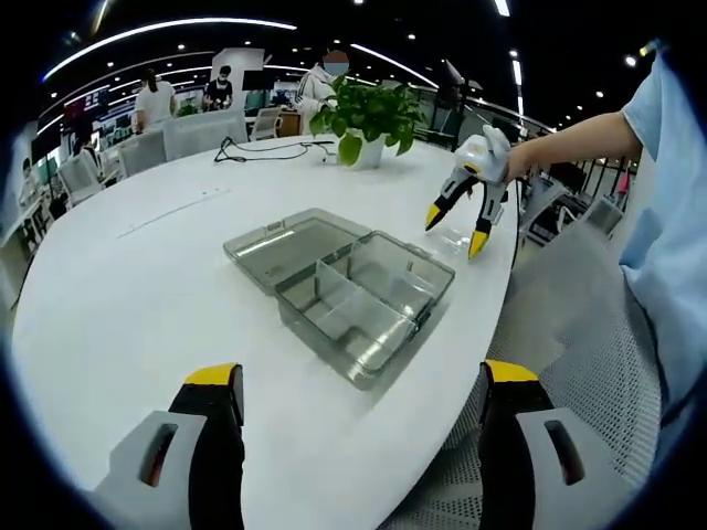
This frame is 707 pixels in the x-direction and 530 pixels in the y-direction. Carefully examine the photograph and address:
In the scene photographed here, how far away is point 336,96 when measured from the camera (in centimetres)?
59.0

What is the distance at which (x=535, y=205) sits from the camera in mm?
1159

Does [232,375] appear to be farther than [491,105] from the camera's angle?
No

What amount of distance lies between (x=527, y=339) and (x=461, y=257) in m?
0.179

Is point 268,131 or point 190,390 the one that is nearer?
point 190,390

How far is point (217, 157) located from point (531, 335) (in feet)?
3.093

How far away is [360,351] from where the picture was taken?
0.679ft

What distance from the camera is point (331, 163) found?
704mm

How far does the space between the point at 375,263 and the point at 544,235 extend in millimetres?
2961

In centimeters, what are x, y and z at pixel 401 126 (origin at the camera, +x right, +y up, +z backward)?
(12.2, 39.6, -58.4)

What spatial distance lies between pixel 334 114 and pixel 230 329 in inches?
24.71

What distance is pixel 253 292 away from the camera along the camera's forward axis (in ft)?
0.801

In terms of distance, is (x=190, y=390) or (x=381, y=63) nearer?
(x=190, y=390)

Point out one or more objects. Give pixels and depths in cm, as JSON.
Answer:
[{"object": "box", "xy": [354, 292], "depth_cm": 21.0}]

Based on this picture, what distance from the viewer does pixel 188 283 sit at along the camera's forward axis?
232mm

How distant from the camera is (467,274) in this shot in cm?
33.0

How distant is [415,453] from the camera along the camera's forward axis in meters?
0.133

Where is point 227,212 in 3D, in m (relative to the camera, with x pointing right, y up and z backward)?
(-0.246, 0.094, -0.376)
